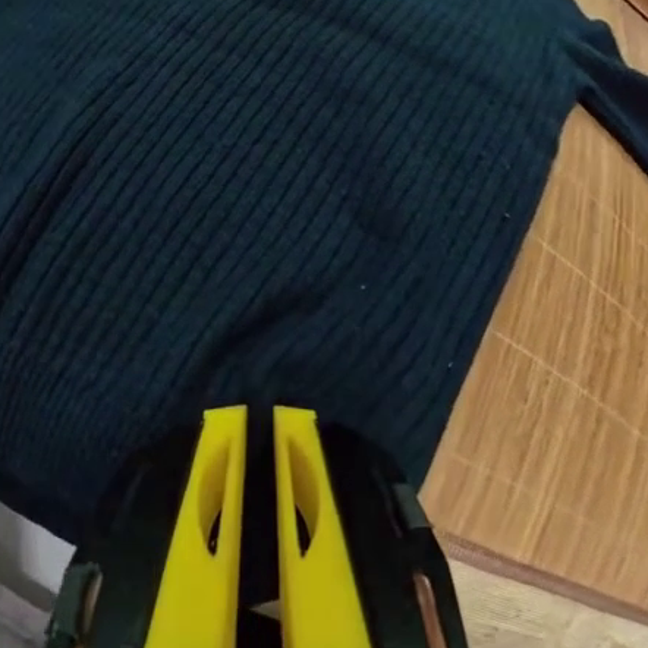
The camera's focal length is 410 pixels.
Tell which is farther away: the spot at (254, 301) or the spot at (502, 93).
spot at (502, 93)

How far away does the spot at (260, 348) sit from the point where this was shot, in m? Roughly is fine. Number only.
0.19

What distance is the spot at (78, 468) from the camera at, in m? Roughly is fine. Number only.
0.16

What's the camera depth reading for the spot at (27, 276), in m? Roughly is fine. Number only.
0.17

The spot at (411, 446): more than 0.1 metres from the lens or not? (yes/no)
yes

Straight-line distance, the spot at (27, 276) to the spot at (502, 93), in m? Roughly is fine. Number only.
0.32

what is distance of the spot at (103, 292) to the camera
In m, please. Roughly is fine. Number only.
0.18

